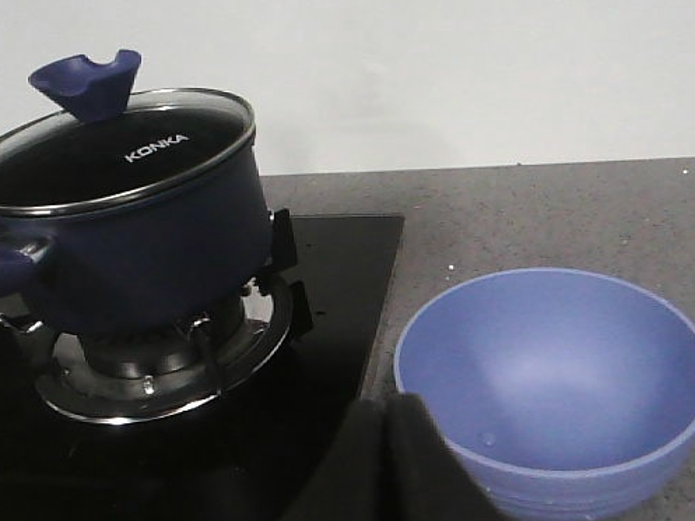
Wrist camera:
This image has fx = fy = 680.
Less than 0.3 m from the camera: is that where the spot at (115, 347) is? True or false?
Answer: False.
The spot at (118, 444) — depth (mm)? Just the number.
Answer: 417
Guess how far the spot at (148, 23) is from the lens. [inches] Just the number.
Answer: 26.1
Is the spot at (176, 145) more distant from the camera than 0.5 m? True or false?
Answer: False.
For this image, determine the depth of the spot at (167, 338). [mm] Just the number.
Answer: 438
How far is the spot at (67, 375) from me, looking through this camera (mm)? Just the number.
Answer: 471
